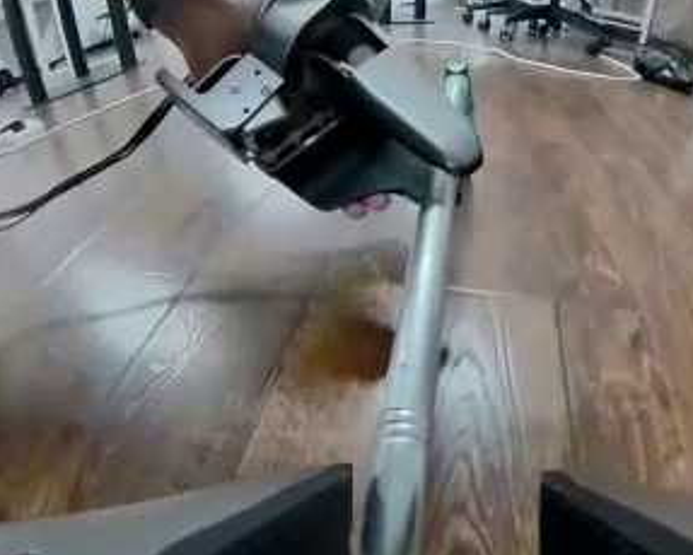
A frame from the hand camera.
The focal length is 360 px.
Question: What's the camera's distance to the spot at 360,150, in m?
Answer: 0.22 metres

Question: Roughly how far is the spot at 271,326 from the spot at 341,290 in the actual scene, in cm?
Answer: 5 centimetres

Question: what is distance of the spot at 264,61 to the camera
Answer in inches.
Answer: 7 inches

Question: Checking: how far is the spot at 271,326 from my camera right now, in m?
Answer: 0.23 metres

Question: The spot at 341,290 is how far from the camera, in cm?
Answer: 25 centimetres

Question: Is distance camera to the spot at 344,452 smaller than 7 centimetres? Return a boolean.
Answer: false

